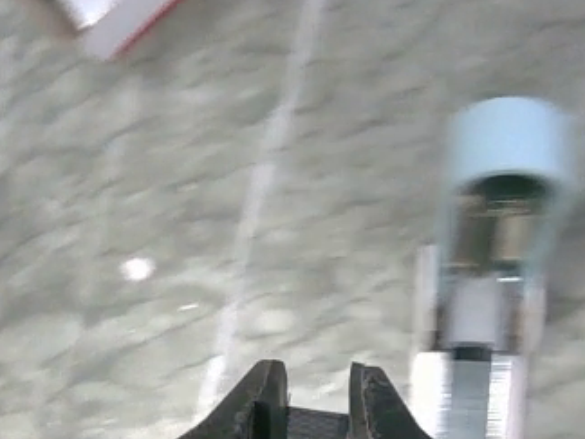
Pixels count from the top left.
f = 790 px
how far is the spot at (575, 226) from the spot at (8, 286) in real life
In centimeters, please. 15.6
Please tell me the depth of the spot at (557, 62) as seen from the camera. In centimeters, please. 19.9
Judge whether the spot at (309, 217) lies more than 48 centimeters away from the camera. No
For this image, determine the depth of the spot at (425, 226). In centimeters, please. 20.6
